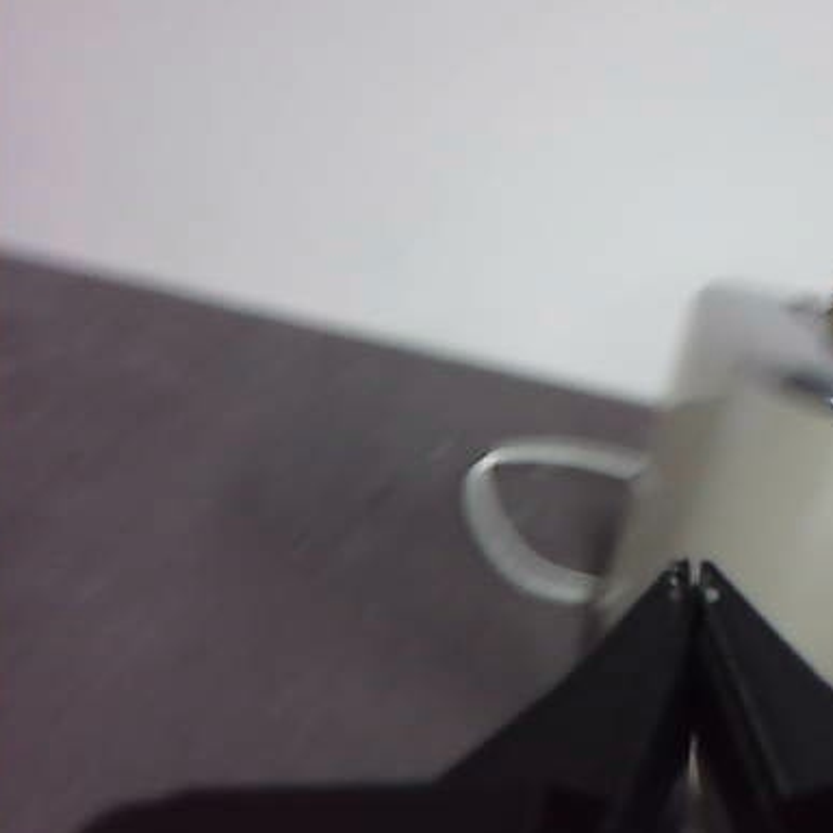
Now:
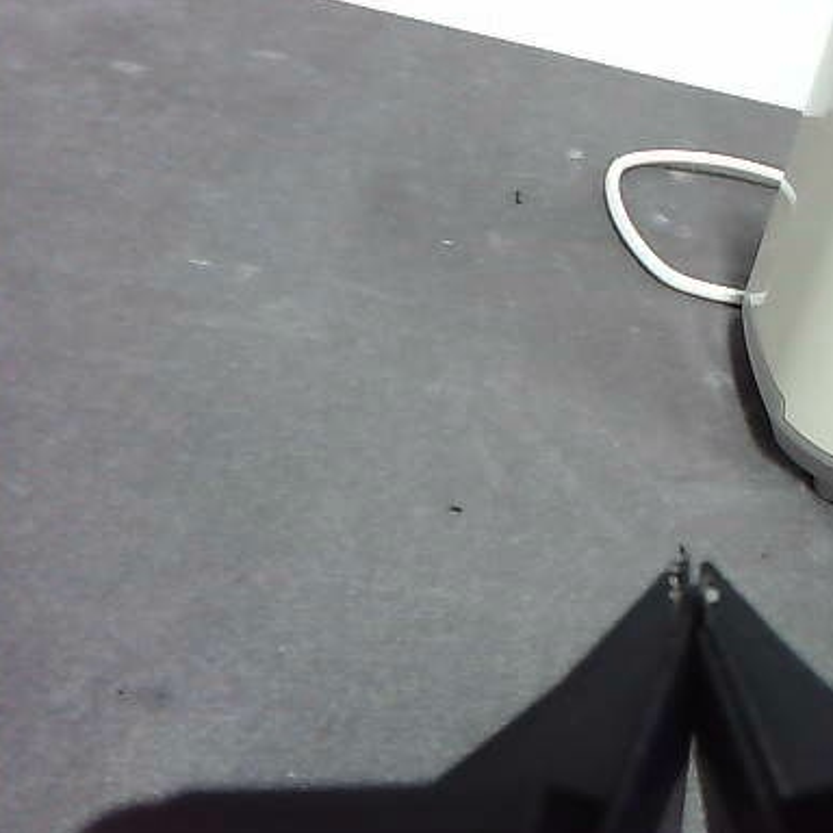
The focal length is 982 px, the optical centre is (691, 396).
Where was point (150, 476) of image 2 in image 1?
out of view
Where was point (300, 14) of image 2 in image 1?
[175, 314]
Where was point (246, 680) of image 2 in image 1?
out of view
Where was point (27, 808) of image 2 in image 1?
out of view
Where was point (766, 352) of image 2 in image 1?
hidden
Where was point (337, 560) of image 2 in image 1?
out of view
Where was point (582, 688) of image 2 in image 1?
on the gripper
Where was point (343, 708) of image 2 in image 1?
out of view
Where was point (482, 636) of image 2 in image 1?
out of view
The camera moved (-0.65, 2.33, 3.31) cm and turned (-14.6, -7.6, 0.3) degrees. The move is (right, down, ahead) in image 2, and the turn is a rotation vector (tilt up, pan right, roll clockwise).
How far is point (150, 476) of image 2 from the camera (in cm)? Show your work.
In image 1: out of view, so can't triangulate
Estimated depth: about 29.6 cm
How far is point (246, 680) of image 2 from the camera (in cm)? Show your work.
In image 1: out of view, so can't triangulate
Estimated depth: about 24.9 cm
